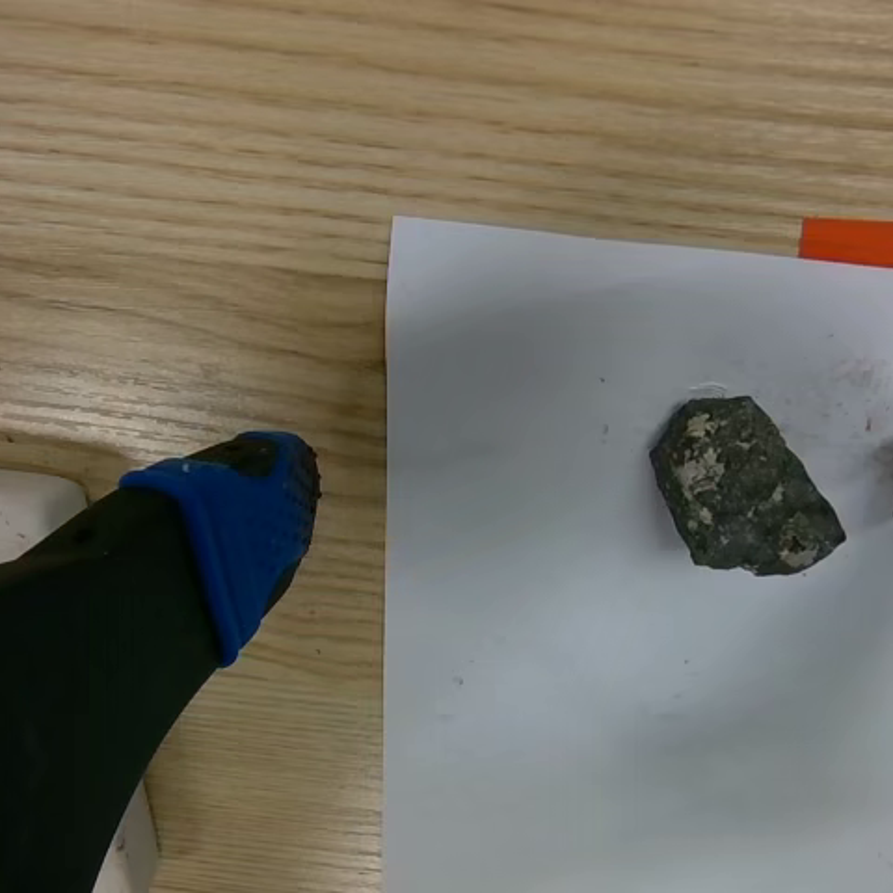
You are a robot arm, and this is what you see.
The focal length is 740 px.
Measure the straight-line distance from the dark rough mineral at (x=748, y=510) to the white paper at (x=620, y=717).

0.06 metres

